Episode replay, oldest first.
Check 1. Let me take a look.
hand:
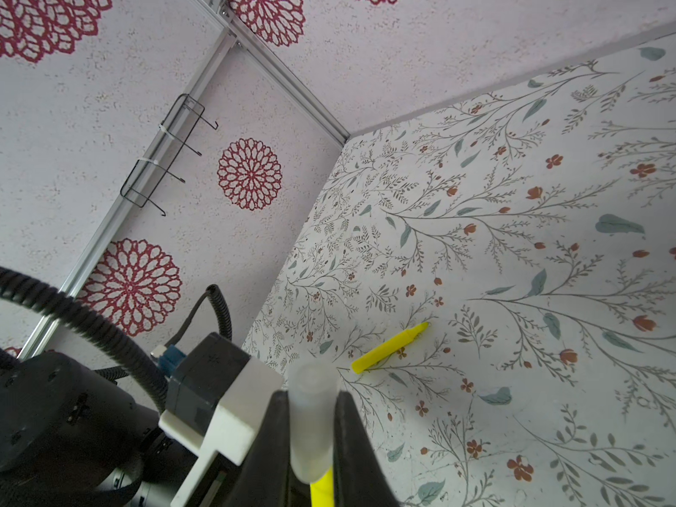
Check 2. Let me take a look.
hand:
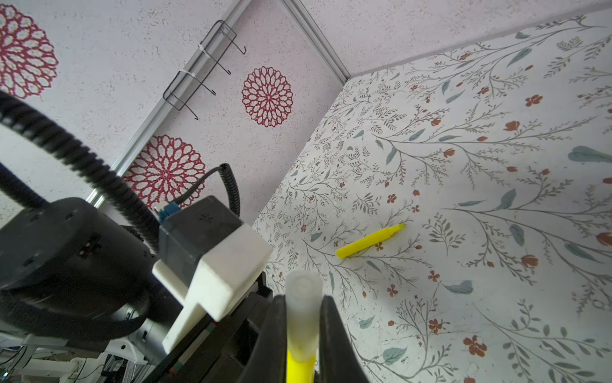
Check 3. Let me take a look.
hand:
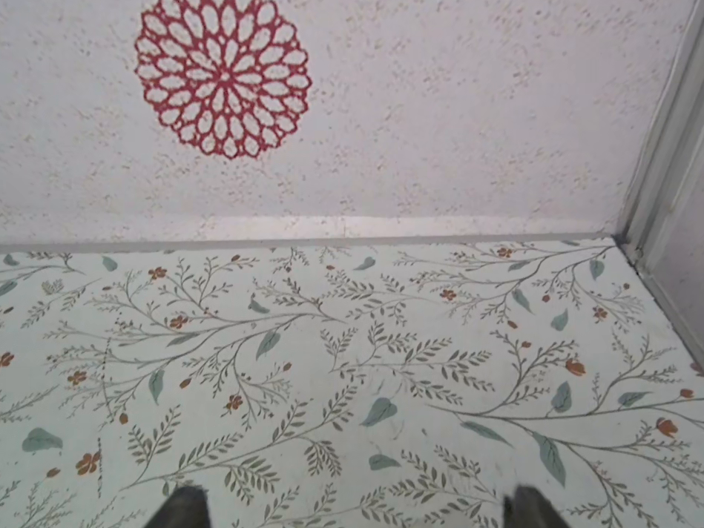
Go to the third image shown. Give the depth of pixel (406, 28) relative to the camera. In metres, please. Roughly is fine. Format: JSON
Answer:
{"answer_m": 0.47}
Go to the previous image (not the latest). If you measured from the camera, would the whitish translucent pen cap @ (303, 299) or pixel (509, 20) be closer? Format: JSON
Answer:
{"answer": "whitish translucent pen cap @ (303, 299)"}
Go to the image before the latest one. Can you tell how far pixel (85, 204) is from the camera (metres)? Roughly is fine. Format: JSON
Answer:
{"answer_m": 0.13}
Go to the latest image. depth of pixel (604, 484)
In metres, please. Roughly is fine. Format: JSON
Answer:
{"answer_m": 0.36}
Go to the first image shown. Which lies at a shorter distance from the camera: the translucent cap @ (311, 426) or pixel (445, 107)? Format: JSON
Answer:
{"answer": "translucent cap @ (311, 426)"}
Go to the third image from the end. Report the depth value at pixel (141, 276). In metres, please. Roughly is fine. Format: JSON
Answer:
{"answer_m": 0.61}
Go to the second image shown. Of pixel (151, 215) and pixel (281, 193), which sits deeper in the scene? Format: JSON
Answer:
{"answer": "pixel (281, 193)"}
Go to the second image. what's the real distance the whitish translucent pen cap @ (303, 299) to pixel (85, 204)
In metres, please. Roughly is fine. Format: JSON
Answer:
{"answer_m": 0.14}
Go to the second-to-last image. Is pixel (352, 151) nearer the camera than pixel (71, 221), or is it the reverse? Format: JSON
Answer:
{"answer": "pixel (71, 221)"}
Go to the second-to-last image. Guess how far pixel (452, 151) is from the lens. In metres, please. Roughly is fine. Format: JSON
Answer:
{"answer_m": 0.33}
